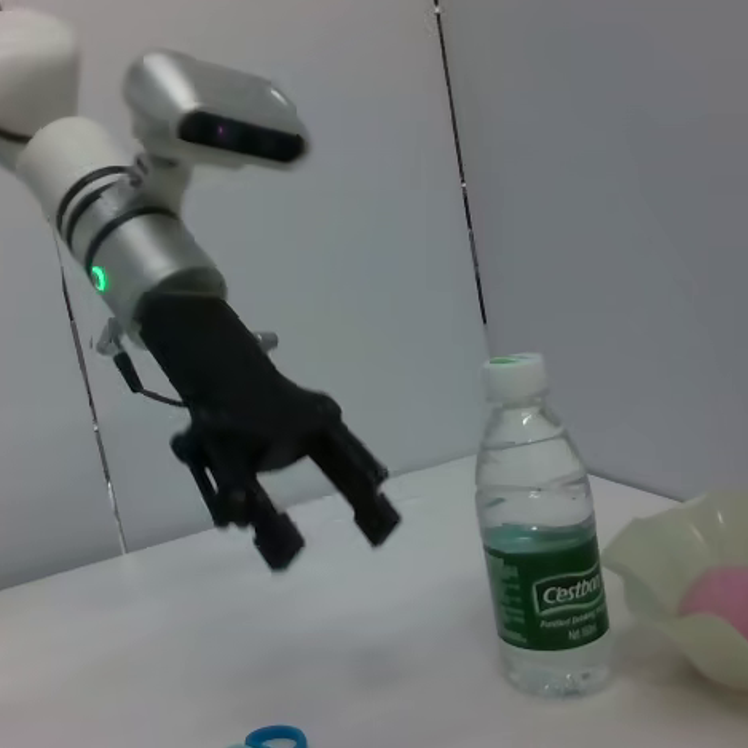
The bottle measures 5.9 centimetres across.
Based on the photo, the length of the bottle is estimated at 17.8 centimetres.
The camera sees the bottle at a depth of 49.6 centimetres.
